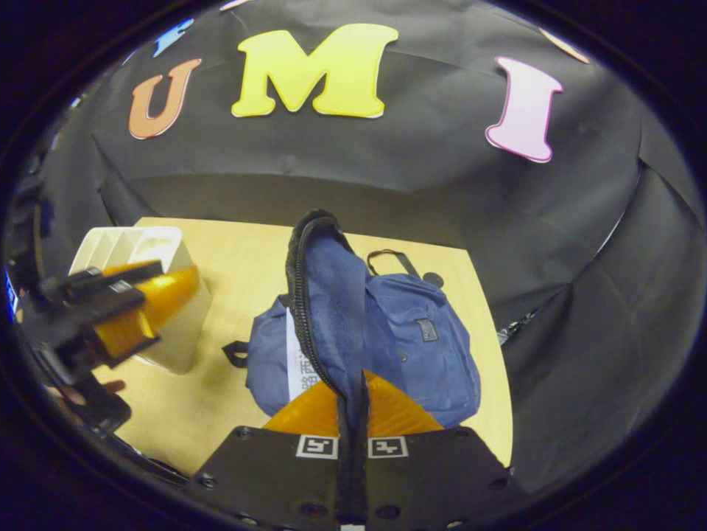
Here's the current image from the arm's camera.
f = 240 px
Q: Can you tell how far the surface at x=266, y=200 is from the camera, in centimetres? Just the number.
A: 49.6
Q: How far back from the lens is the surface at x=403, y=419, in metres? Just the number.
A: 0.083
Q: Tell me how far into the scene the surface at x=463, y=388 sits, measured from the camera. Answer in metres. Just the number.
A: 0.282
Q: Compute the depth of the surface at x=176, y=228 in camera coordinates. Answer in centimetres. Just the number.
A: 27.7
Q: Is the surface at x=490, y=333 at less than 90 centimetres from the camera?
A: Yes.
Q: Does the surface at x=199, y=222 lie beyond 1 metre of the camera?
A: No.
